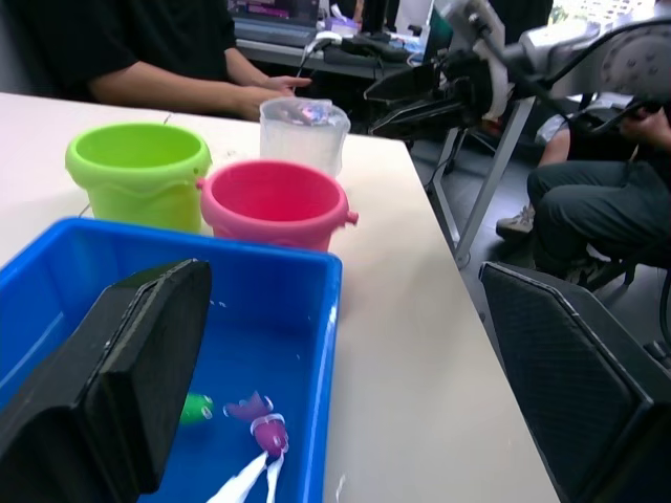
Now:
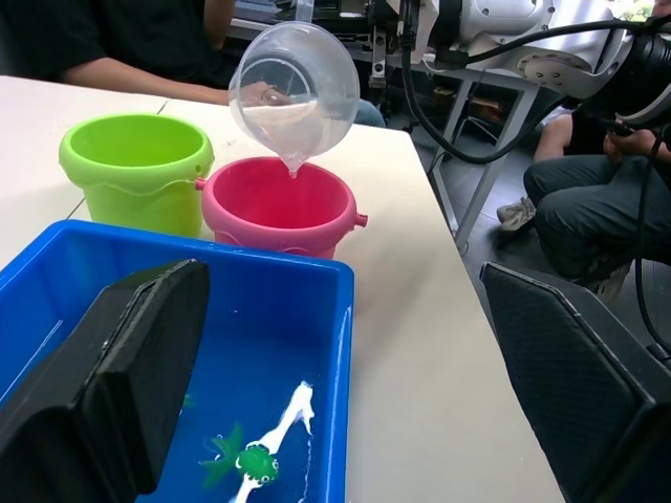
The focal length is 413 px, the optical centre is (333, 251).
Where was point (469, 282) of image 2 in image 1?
[461, 280]
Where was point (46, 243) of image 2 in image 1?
[51, 237]
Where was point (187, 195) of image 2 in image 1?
[186, 196]
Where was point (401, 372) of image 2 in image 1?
[392, 364]
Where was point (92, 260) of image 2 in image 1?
[95, 255]
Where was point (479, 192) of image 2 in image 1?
[479, 202]
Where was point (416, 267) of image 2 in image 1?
[409, 267]
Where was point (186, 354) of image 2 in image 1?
on the gripper
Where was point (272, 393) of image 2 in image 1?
[264, 380]
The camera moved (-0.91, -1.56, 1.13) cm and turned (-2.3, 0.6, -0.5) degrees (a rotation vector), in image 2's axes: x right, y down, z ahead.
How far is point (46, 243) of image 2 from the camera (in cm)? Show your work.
Match in image 1: (51, 237)
Lens distortion: small
Corrected for the turn = (51, 237) rotated by (2.3, -0.6, 0.5) degrees = (44, 218)
Shift in y = 218 − 243 = -25 px
Pixels from centre = 218 − 251 = -33 px
Depth = (focal length × move down − pixels from centre × move ahead) ÷ shift = (413 × (-1.56) − (-33) × 1.13) ÷ (-25) = (-644.28 − (-37.29)) ÷ (-25) = -606.99 ÷ (-25) = 24.3 cm
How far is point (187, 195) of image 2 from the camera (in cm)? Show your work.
Match in image 1: (186, 196)
Lens distortion: small
Corrected for the turn = (186, 196) rotated by (2.3, -0.6, 0.5) degrees = (181, 177)
Shift in y = 177 − 195 = -18 px
Pixels from centre = 177 − 251 = -74 px
Depth = (focal length × move down − pixels from centre × move ahead) ÷ shift = (413 × (-1.56) − (-74) × 1.13) ÷ (-18) = (-644.28 − (-83.62)) ÷ (-18) = -560.66 ÷ (-18) = 31.1 cm
